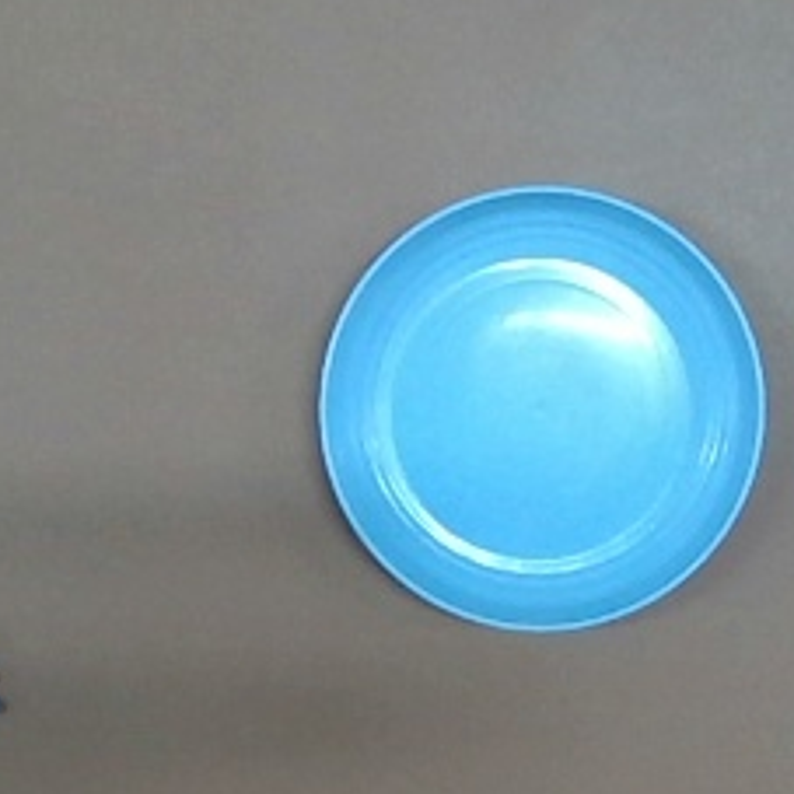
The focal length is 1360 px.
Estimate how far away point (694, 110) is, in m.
0.604
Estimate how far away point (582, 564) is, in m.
0.625
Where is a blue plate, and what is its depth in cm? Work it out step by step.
Position in the image: (543, 379)
Opposite edges: (323, 410), (764, 410)
Apparent span = 764 − 323 = 441 px
Actual span ≈ 19.6 cm
Depth = focal length × actual span ÷ apparent span = 1360 × 19.6 ÷ 441 = 60.4 cm
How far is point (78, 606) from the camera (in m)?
0.648
